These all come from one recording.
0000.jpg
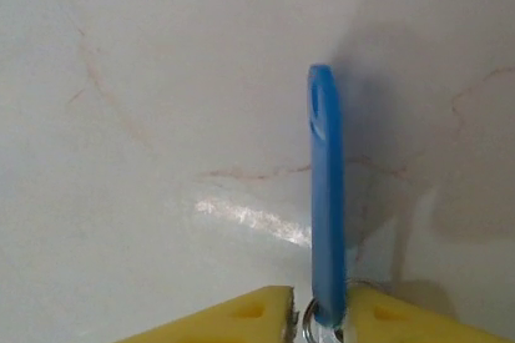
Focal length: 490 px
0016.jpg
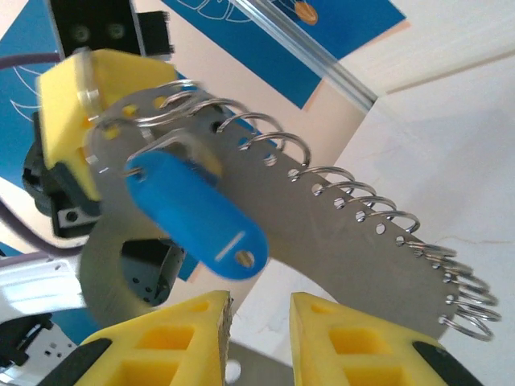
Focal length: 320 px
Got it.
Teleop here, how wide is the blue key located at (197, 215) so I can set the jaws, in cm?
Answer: 2.0
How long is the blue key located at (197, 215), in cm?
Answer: 5.0
